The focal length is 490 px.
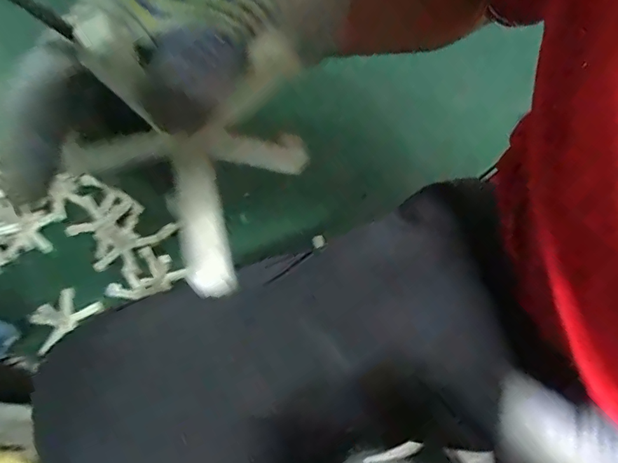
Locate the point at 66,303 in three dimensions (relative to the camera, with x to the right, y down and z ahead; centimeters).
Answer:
(-39.2, 11.5, 79.8)

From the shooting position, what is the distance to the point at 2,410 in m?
0.45

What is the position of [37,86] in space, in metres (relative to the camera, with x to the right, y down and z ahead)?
(-0.508, -0.271, 0.923)

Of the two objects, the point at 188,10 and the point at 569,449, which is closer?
the point at 569,449

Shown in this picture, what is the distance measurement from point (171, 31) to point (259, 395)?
22.0 cm

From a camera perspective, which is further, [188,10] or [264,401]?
[264,401]

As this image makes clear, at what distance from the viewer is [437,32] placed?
385mm

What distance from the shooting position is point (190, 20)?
0.20 m

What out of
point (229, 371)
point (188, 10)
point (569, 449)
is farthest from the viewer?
point (229, 371)

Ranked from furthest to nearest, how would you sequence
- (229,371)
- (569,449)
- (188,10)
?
(229,371) → (188,10) → (569,449)

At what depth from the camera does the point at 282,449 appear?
0.32 metres

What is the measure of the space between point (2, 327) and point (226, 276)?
1.759ft

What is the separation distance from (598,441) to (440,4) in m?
0.32

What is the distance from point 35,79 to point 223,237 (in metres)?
0.91

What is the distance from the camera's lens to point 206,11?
7.85 inches

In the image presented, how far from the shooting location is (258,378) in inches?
12.38

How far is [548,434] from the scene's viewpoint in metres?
0.17

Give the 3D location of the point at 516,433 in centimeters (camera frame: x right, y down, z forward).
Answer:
(7.5, 7.3, 17.8)

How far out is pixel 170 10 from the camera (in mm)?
195

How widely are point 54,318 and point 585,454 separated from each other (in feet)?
2.56

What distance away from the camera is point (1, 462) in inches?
12.55

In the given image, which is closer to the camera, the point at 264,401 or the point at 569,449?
the point at 569,449
